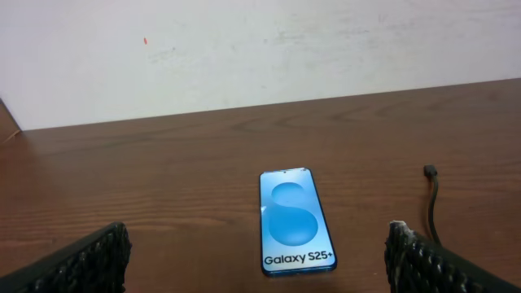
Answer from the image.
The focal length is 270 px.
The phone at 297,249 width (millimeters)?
72
